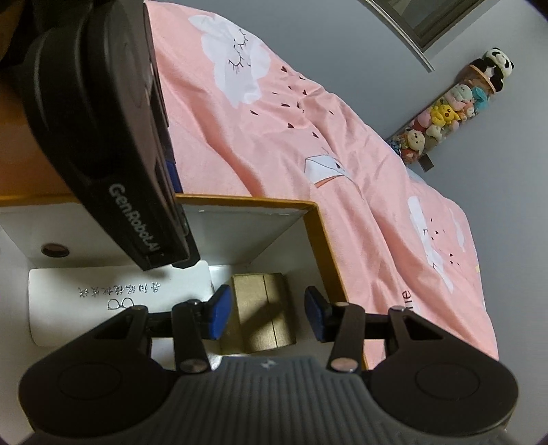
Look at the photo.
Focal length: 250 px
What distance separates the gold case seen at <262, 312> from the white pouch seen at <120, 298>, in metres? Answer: 0.107 m
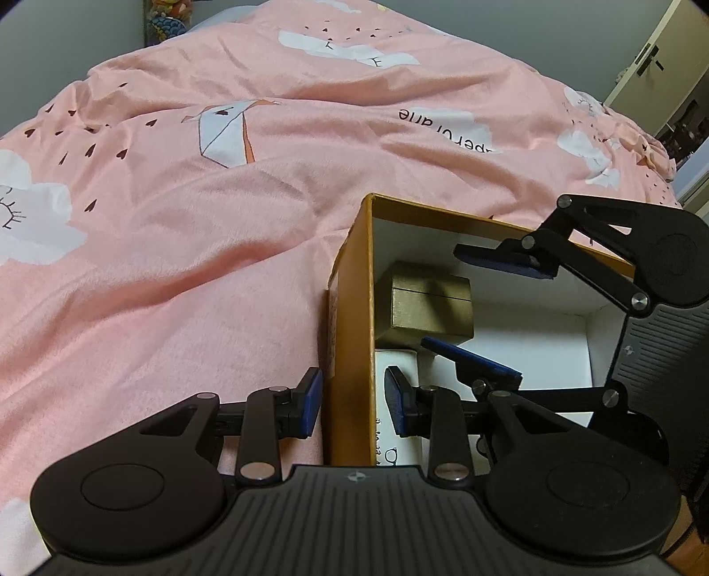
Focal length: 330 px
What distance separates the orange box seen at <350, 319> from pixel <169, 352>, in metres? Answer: 0.089 m
